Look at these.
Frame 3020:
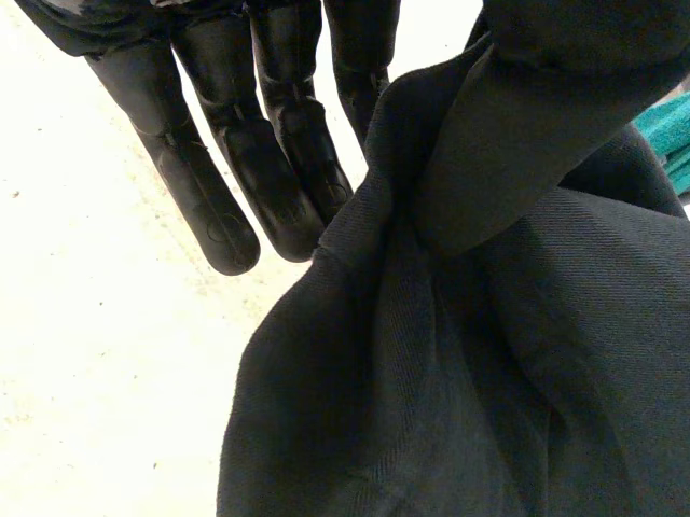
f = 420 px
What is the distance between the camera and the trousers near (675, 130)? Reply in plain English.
That's 52.2 centimetres.
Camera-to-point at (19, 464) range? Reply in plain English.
Looks like 50.0 centimetres.
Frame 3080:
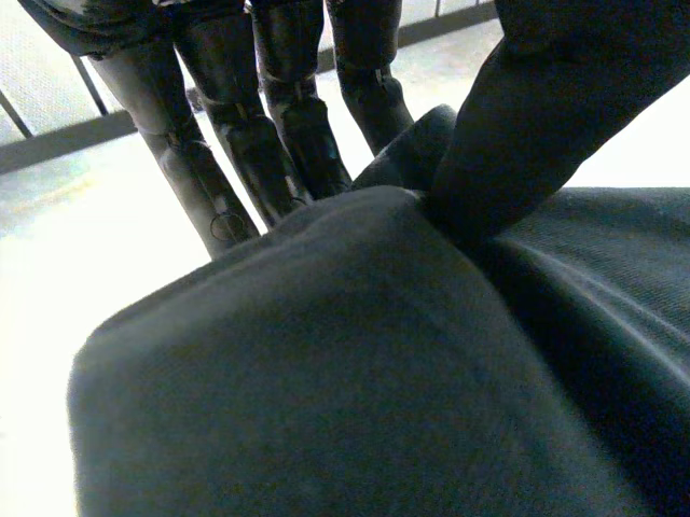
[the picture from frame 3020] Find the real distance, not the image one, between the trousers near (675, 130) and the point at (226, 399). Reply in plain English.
Somewhere around 69.3 centimetres.
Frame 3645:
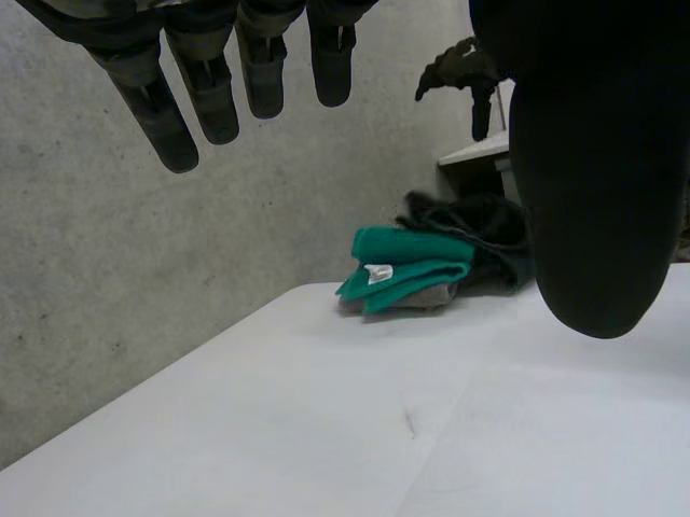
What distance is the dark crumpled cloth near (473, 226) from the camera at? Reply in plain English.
Estimated at 66.5 centimetres.
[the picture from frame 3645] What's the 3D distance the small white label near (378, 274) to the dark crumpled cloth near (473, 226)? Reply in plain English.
Straight line: 16.8 centimetres.
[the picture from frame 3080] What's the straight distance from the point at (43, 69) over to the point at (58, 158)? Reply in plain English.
They're about 26.5 centimetres apart.
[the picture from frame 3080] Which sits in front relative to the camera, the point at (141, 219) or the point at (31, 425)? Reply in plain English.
Should be the point at (31, 425).
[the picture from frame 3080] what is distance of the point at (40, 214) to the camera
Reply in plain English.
I'd say 117.8 centimetres.
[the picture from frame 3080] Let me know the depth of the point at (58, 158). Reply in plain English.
About 134.3 centimetres.
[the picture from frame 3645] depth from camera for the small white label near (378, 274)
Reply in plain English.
Roughly 65.6 centimetres.
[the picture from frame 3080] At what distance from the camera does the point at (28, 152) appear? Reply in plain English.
132.5 centimetres.
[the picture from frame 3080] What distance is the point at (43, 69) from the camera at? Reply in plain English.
Close to 121.6 centimetres.
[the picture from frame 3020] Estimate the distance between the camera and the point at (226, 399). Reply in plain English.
Looks like 61.3 centimetres.
